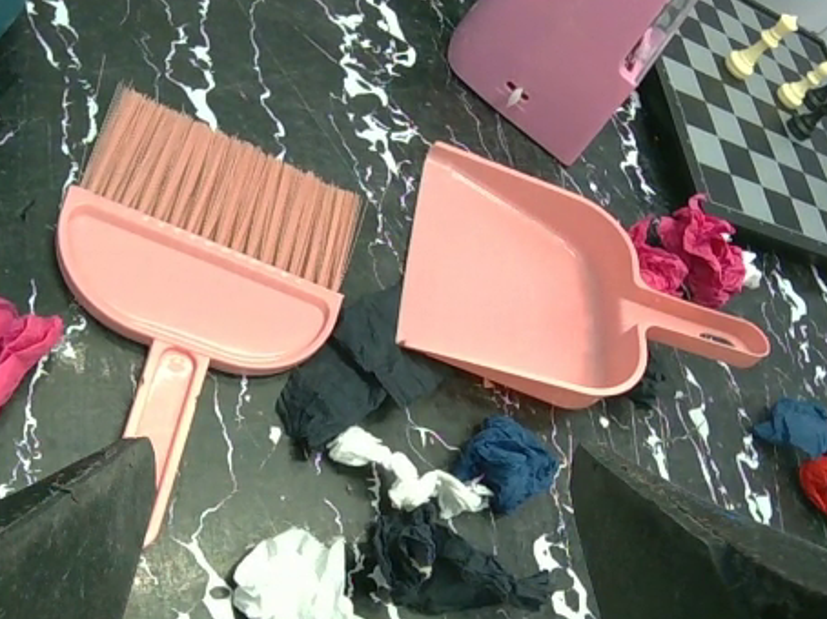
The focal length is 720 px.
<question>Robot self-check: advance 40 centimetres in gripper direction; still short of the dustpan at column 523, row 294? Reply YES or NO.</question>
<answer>NO</answer>
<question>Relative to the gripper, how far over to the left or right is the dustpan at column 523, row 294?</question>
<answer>8.5 centimetres to the right</answer>
